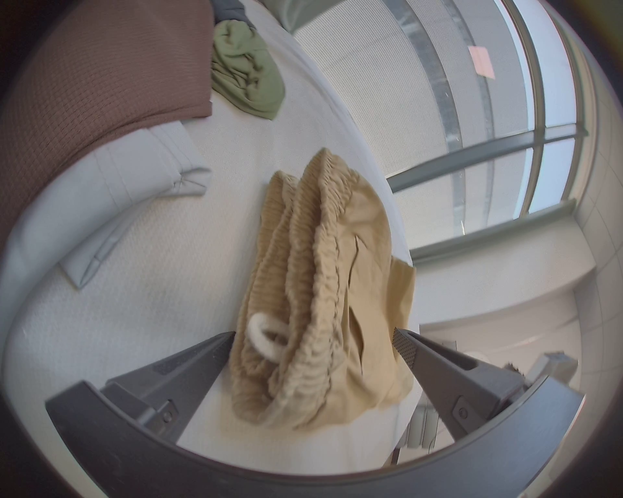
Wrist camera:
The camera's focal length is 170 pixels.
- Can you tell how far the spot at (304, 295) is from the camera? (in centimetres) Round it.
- Its depth is about 7 centimetres.
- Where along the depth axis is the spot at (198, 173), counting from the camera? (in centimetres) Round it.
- The camera is 7 centimetres from the spot at (198, 173).
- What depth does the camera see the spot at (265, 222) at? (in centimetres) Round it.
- It's roughly 11 centimetres from the lens.
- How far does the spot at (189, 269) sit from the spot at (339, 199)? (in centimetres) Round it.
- About 10 centimetres apart.
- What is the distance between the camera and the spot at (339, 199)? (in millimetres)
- That's 106 millimetres.
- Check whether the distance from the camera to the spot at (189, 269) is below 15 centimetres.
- Yes.
